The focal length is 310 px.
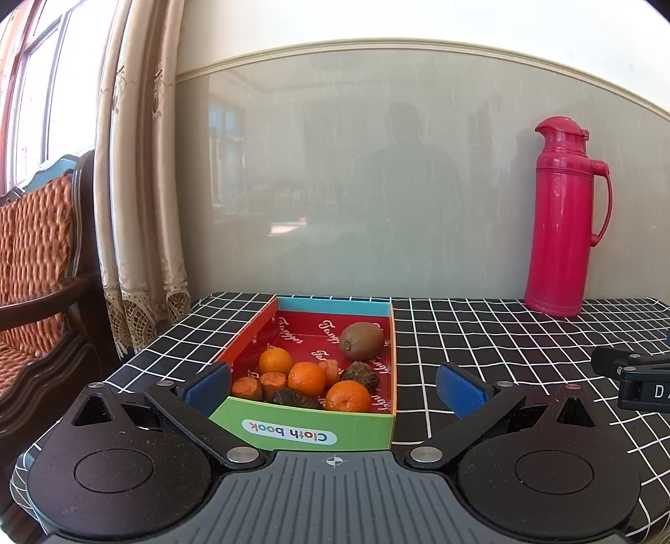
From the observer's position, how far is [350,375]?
0.32 m

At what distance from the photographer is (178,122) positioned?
0.60m

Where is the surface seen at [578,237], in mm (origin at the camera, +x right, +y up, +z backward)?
(445, 95, -437)

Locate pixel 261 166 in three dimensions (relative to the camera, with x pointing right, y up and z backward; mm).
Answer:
(-156, 258, -610)

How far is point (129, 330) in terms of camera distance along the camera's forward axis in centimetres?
58.3

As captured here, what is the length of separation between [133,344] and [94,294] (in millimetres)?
167

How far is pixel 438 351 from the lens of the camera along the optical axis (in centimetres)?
40.3

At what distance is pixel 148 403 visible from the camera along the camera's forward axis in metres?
0.08

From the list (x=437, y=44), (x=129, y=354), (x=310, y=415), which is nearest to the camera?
(x=310, y=415)

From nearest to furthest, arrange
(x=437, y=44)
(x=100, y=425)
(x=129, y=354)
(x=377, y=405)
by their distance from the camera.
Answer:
1. (x=100, y=425)
2. (x=377, y=405)
3. (x=437, y=44)
4. (x=129, y=354)

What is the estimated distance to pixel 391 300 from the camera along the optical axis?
592 mm

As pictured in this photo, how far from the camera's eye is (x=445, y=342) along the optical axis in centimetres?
42.6

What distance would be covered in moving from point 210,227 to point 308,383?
0.51 meters

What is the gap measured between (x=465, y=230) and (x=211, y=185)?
21.85 inches

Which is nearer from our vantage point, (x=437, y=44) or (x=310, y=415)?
(x=310, y=415)

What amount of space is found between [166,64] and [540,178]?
80.6 centimetres

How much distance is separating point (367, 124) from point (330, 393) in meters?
0.51

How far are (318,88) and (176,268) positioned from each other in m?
0.49

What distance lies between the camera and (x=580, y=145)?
0.40 m

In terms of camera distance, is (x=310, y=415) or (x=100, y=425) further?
(x=310, y=415)

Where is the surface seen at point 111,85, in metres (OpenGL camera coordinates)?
(-0.488, 0.443, -0.438)

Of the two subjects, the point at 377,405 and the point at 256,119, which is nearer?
the point at 377,405

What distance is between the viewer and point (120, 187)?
1.646 ft
